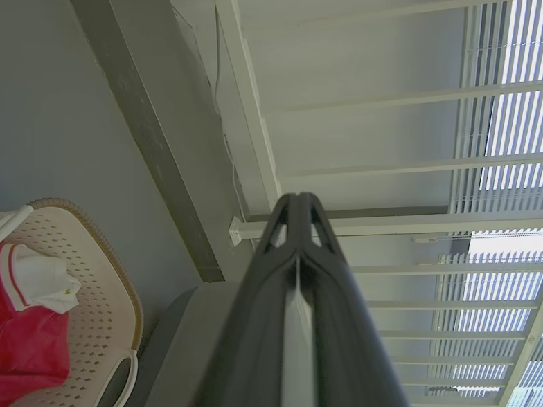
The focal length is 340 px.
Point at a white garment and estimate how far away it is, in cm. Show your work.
Location: (41, 284)
Opposite edges: (1, 276), (77, 280)
Size in the image = sqrt((77 - 1)^2 + (280 - 276)^2) = 76 px
Real size ≈ 8.9 cm
Distance from the camera = focal length * real size / size in the image = 340 * 8.9 / 76 = 39.8 cm
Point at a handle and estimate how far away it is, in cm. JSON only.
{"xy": [130, 356], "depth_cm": 48.8}
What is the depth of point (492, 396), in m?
1.392
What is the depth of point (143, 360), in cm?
64.8
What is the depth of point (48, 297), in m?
0.404
